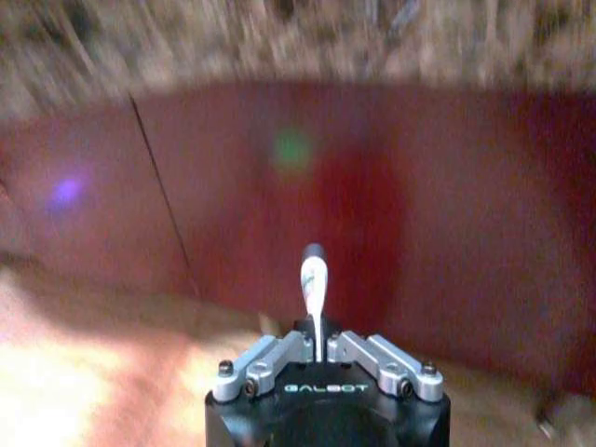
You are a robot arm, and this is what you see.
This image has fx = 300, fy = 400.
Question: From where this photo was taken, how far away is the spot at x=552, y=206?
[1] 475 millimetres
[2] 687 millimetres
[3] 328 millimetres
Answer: [3] 328 millimetres

